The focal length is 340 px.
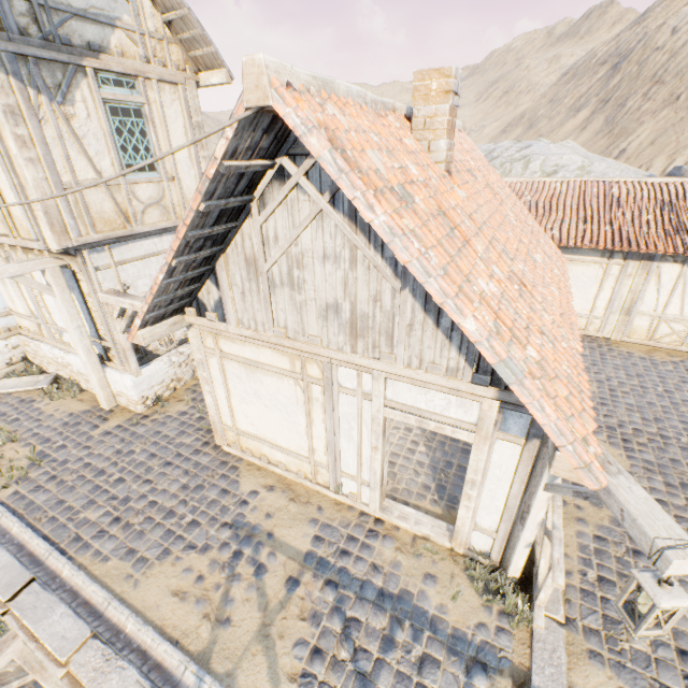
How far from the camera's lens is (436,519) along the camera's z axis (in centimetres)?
563

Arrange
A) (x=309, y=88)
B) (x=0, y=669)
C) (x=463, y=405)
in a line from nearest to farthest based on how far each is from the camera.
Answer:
(x=309, y=88) < (x=463, y=405) < (x=0, y=669)

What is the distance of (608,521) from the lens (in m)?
5.70

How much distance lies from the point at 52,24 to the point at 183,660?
963 cm

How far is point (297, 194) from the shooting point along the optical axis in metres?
3.87

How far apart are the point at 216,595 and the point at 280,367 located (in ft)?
10.9

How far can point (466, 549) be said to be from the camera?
205 inches

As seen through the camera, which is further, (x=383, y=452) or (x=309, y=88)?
(x=383, y=452)

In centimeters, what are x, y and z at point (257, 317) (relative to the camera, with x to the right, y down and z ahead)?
(-126, -38, 502)

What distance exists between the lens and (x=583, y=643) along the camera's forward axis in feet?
14.1

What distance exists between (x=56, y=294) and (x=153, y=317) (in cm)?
381

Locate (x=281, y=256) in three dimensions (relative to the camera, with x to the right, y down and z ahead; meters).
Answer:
(-0.79, -1.10, 4.34)

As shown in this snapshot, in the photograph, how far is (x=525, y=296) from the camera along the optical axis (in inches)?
171

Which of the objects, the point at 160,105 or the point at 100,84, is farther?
the point at 160,105

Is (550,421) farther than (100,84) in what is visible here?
No

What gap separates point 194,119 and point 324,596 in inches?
393

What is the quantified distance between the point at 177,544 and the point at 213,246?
4685mm

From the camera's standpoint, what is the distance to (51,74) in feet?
18.7

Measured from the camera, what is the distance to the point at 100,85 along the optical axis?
20.8ft

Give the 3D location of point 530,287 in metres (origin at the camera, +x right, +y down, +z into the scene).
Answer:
(2.52, -0.76, 4.64)

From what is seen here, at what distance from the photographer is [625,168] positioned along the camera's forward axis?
2423cm

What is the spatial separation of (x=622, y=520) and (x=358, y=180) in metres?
3.47

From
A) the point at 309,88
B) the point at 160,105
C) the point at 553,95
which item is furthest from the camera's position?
the point at 553,95
